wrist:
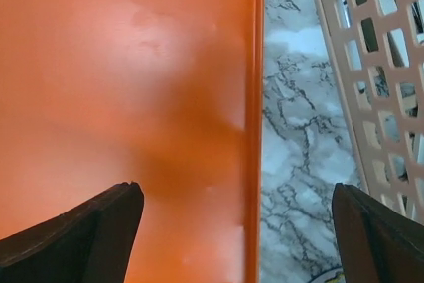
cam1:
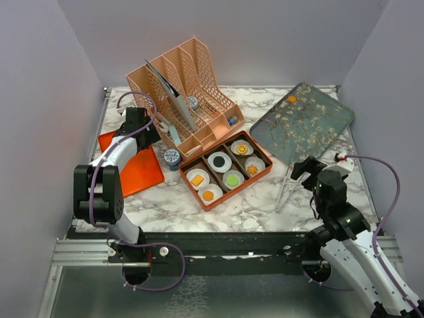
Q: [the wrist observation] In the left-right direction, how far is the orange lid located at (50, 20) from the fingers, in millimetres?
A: 92 millimetres left
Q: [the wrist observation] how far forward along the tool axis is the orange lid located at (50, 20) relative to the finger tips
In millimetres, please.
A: approximately 86 millimetres
